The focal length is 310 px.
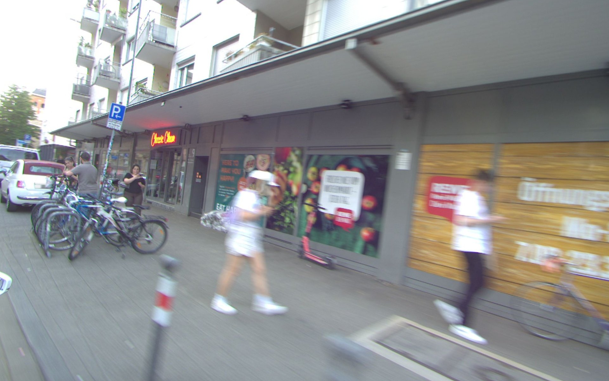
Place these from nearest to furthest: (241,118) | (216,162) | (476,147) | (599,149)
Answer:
1. (599,149)
2. (476,147)
3. (241,118)
4. (216,162)

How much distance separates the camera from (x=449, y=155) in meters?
5.28

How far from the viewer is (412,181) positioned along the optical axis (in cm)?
559

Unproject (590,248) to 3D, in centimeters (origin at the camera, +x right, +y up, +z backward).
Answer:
(366, -72, -398)

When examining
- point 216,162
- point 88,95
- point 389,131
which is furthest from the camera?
point 88,95

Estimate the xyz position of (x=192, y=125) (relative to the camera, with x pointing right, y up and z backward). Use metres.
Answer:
(-4.36, 2.45, -12.30)

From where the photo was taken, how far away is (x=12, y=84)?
5067cm

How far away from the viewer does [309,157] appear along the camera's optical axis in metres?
7.59

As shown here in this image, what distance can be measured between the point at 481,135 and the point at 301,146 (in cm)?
404

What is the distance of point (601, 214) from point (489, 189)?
5.34 ft

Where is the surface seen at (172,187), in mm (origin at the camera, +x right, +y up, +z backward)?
(-6661, 145, -15894)

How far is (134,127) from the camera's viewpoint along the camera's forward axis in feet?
50.5

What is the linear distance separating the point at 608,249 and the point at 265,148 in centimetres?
725

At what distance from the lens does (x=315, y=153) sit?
741 centimetres

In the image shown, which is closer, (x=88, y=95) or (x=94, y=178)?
(x=94, y=178)

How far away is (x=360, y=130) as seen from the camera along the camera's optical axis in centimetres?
662

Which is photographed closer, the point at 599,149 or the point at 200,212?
the point at 599,149

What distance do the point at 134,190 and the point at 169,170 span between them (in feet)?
22.1

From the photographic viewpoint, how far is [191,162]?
12041 mm

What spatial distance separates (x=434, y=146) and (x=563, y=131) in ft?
5.70

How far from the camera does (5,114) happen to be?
162 feet

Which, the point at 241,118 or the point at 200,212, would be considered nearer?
the point at 241,118

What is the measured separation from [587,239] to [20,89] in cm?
7108
